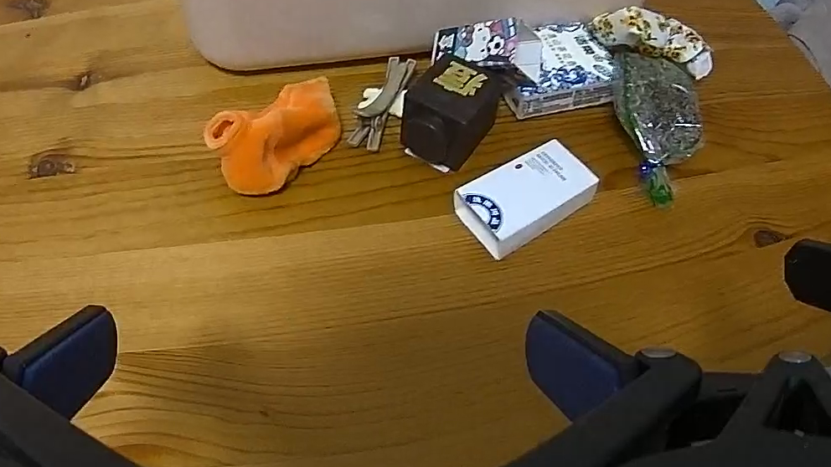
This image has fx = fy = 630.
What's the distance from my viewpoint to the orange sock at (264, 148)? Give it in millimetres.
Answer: ~270 millimetres
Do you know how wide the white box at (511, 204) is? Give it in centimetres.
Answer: ~3.4 centimetres
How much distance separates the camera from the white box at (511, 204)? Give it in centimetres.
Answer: ~25.7 centimetres
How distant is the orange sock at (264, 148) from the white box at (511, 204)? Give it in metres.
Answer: ~0.108 metres
